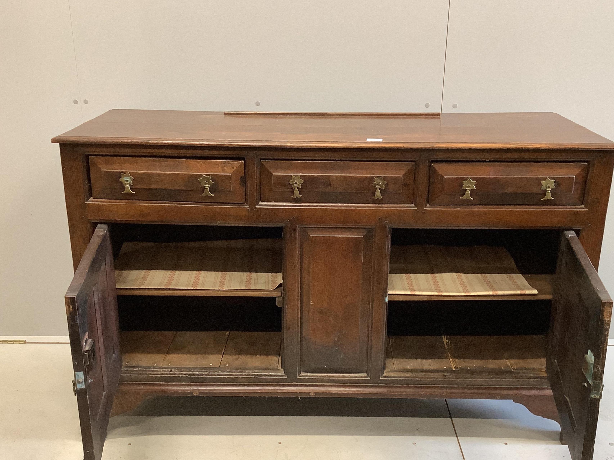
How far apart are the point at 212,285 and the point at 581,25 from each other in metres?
1.72

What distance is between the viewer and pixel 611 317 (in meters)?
2.53

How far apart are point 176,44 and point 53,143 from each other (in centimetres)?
63

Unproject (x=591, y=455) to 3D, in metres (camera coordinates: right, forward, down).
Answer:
(0.77, 1.59, 0.62)

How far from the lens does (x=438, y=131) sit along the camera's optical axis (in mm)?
1969

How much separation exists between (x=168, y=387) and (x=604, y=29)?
2111 millimetres

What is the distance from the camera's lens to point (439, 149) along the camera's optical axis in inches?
70.2

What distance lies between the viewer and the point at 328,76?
2.41 meters

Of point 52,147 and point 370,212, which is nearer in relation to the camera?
point 370,212

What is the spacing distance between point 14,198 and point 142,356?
3.22ft

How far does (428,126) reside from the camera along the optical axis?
208cm

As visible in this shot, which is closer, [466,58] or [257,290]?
[257,290]

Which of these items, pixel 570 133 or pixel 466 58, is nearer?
pixel 570 133

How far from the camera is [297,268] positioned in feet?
6.27

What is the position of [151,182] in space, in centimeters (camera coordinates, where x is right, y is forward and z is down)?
(-47, 185, -14)

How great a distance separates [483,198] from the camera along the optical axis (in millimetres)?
1831

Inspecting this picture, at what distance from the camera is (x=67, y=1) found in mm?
2357

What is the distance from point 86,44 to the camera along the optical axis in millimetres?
2398

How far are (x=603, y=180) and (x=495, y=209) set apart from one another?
34cm

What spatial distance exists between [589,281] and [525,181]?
1.17 ft

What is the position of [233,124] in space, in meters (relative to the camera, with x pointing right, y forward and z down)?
(-0.25, 2.09, -0.36)
